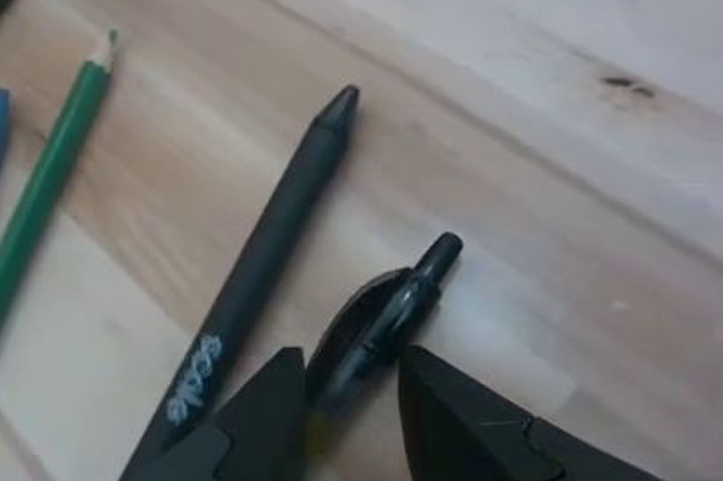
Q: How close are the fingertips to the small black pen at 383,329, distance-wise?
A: 0.009 meters
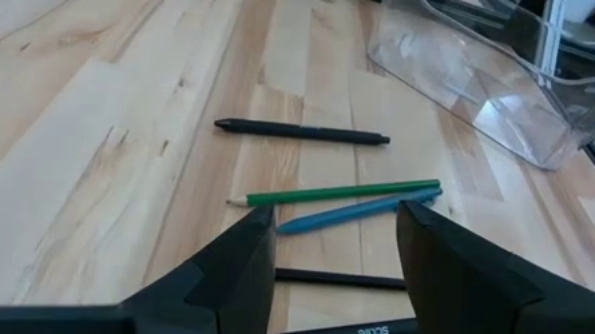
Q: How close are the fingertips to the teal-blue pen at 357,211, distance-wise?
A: 0.189 meters
